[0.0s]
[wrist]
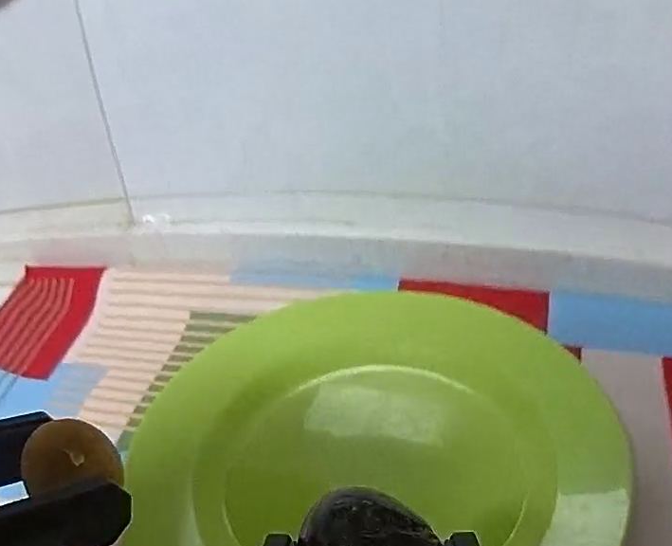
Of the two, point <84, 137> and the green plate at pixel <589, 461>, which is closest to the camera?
The green plate at pixel <589, 461>.

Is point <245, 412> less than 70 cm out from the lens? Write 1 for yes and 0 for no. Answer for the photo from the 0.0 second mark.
1

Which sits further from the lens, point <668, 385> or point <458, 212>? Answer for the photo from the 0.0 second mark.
Point <458, 212>.

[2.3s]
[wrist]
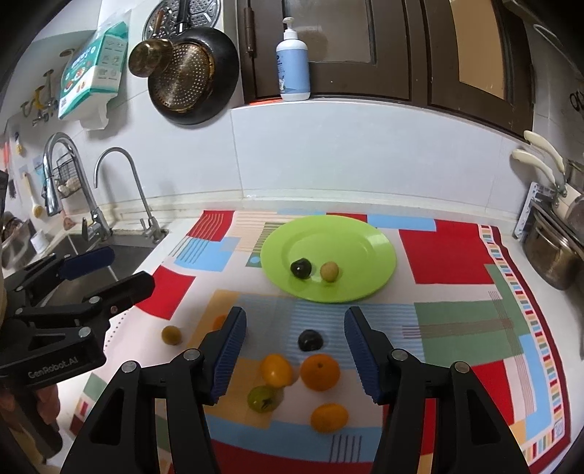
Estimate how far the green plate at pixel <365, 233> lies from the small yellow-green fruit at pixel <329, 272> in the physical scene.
12.9 cm.

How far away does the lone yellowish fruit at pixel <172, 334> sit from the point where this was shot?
24.0 cm.

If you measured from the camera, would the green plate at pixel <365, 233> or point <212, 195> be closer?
The green plate at pixel <365, 233>.

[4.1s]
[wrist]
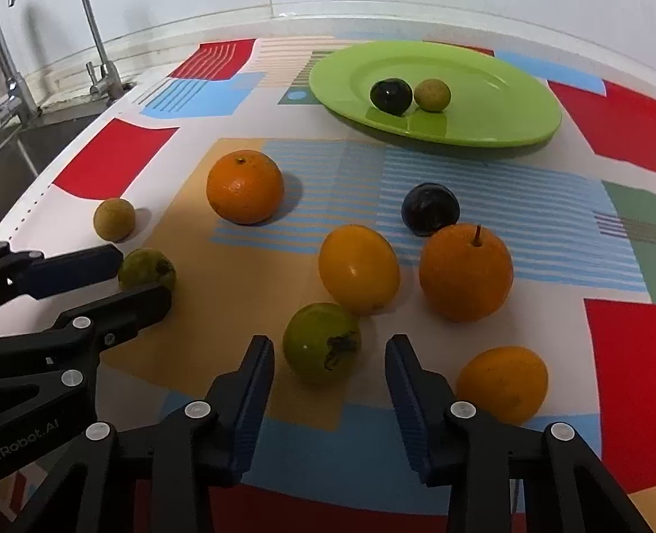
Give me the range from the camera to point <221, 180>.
16.3 cm.

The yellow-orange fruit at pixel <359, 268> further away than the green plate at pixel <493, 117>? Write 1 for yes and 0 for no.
0

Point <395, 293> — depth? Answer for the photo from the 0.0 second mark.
31.9 cm.

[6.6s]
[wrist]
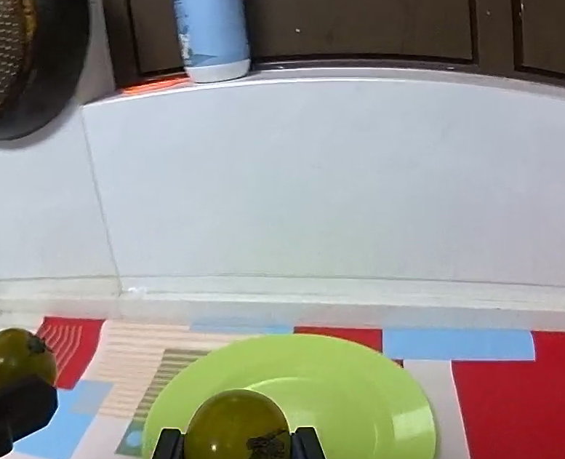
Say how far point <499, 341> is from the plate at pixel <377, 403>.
15.1 cm.

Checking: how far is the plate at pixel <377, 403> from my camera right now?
32.7 cm.

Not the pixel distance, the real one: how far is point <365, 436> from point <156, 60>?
39.7 cm.

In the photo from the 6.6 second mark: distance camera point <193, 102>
37.2 cm.

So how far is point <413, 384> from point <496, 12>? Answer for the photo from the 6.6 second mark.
35.5 cm.

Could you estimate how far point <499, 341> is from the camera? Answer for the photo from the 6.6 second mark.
38.7 cm.

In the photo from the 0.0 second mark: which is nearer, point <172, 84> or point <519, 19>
Point <519, 19>.

